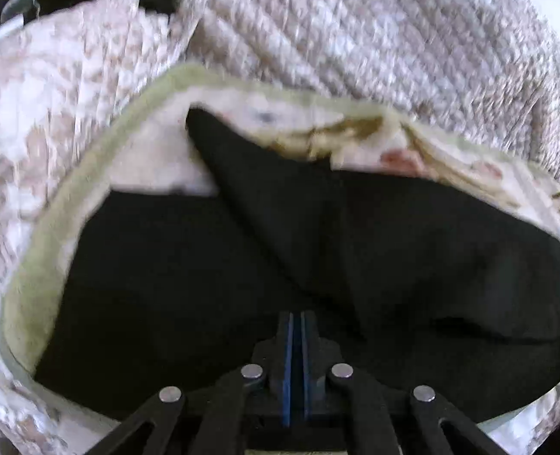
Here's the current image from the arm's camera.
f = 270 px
Question: Estimate how far from the lens the spot at (255, 60) is. In m, please. Number only.
Answer: 0.403

Question: Tell me the distance from the viewpoint to the spot at (334, 292). In m, please. Number only.
Answer: 0.147

Question: Find the distance between the spot at (428, 43) and the camera. In m, please. Number only.
Answer: 0.366

Question: whats closer to the camera the spot at (506, 196) or the spot at (502, 136)
Answer: spot at (506, 196)

Question: How far away does the spot at (479, 377) sit from the point where this was shot? In m, please. Number only.
Answer: 0.114

Question: How far from the camera would you say the spot at (255, 267) is? In m, please. Number only.
Answer: 0.157

Question: Say how far the spot at (502, 136) is from the spot at (255, 60). In m, please. Number only.
Answer: 0.614

